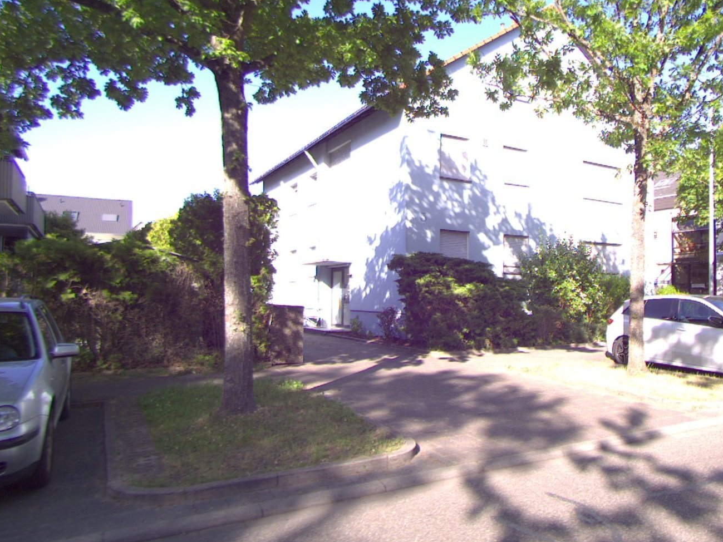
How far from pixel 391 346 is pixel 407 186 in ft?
15.1

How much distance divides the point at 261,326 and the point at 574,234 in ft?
40.6

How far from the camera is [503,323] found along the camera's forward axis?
1322 cm

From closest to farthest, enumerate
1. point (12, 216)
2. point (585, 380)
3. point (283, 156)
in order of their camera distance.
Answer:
point (585, 380)
point (12, 216)
point (283, 156)

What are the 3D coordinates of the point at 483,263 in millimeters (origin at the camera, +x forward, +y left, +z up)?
(14104, -3223, 184)

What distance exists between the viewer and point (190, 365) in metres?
10.1

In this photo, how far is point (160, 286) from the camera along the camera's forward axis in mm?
10233

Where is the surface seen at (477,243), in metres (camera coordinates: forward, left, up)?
(16.60, -3.60, 0.81)

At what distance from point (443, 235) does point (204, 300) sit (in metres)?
7.98

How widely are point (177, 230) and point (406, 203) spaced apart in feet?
20.1

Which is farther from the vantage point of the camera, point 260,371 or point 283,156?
point 283,156

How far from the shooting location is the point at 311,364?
10.7 m

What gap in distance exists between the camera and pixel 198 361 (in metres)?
10.2

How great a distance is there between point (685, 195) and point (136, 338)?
745 inches

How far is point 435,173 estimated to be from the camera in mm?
15954

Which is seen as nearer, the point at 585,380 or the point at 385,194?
the point at 585,380

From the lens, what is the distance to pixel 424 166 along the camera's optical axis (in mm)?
15804

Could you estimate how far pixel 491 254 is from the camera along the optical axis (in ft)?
55.1

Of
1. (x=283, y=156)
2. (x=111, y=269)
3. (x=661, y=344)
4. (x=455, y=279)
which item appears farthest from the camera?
(x=283, y=156)

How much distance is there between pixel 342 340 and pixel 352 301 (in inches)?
132

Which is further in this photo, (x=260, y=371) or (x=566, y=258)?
(x=566, y=258)

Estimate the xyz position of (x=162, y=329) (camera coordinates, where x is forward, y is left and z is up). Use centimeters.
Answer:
(1008, 348, -99)

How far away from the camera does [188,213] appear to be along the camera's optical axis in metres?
11.5
